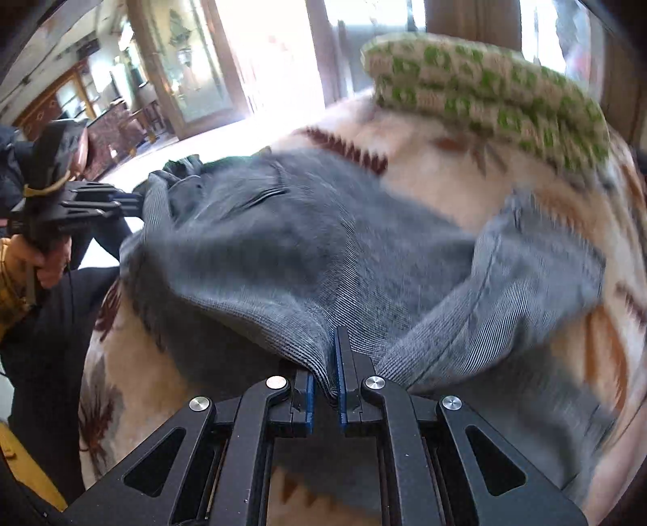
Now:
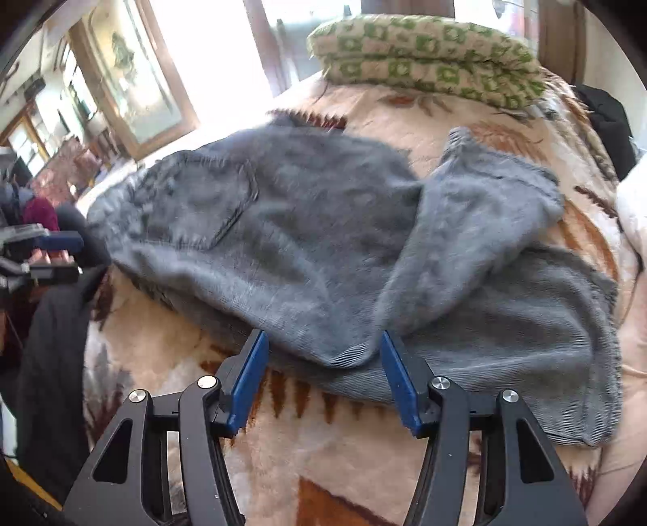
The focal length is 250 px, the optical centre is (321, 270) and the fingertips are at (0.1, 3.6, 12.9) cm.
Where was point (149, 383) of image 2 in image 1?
[136, 414]
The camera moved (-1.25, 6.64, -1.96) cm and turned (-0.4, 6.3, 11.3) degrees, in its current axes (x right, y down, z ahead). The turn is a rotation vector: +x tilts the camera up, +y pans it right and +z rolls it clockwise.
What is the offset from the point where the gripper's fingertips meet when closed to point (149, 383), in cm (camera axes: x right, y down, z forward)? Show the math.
Match in image 1: (136, 414)
Lens distortion: too large to triangulate
Estimated depth: about 15.5 cm
Right of the camera: about -14.3 cm
Down from the camera: about 9.4 cm
Offset = (right, down, depth) - fingertips = (-14.3, 9.4, 15.5) - (0.1, 3.6, 12.9) = (-14.4, 5.8, 2.6) cm
If I closed now, would that point be between the fingertips? no
